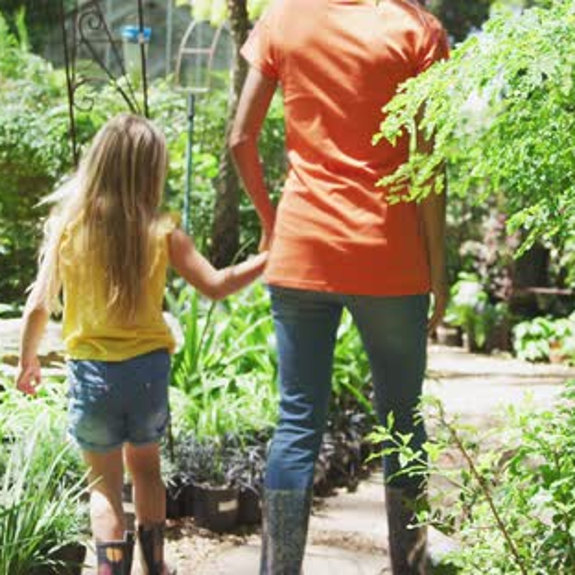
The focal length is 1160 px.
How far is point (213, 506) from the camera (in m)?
3.81
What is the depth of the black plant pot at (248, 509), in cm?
390.8
